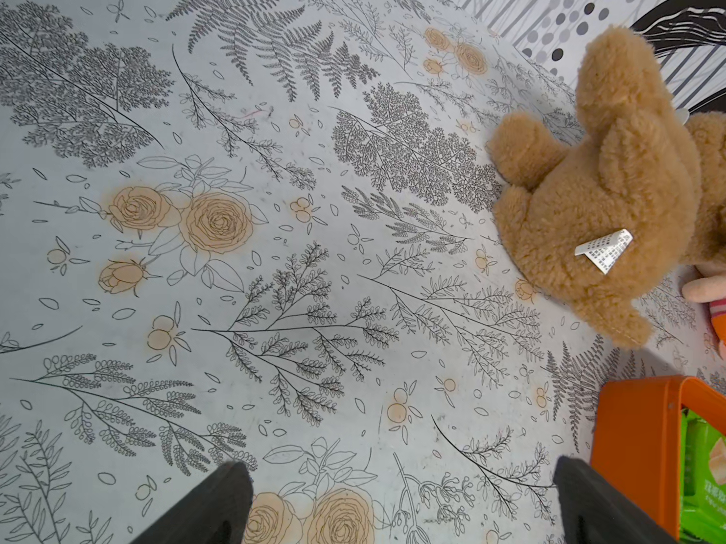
1. To move the storage box near 636,442 farther from the frame's centre, would a left or right pan of the camera help?
(a) left
(b) right
(a)
2. With pixel x increasing to the right, is the brown teddy bear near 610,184's x-coordinate minus the image centre's x positive or negative?
(a) negative
(b) positive
(b)
